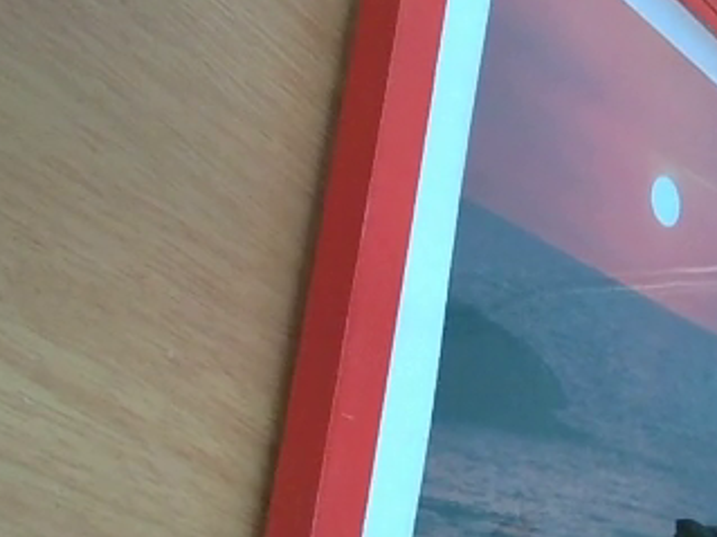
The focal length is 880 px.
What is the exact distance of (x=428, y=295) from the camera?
317 mm

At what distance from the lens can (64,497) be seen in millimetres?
221

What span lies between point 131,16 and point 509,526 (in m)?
0.230

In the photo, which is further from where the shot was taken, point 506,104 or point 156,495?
point 506,104

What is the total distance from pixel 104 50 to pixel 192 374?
0.094 metres

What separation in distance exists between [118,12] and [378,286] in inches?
4.32

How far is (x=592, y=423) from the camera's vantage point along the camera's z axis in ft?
1.261

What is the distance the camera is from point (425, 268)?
0.317 metres

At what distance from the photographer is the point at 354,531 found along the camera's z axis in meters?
0.257

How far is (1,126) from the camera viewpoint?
0.214 metres

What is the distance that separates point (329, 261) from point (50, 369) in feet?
0.297

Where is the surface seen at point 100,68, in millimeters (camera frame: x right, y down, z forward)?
(-70, -55, 234)

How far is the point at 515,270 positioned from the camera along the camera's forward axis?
0.354m

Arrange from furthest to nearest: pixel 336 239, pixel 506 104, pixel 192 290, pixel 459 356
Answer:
pixel 506 104, pixel 459 356, pixel 336 239, pixel 192 290

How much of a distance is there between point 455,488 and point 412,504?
0.88 inches

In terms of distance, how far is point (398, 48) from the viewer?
0.282 metres

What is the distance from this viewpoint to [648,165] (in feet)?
1.409

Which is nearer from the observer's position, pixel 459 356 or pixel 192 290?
pixel 192 290

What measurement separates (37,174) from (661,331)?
313 millimetres

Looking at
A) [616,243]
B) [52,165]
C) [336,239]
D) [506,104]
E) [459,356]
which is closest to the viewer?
[52,165]

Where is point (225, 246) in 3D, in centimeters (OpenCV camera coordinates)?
(-4.0, -0.7, 26.0)

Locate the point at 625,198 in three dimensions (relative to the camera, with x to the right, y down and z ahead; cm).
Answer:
(12.1, -3.2, 41.3)

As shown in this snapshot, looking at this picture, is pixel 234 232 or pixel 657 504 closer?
pixel 234 232
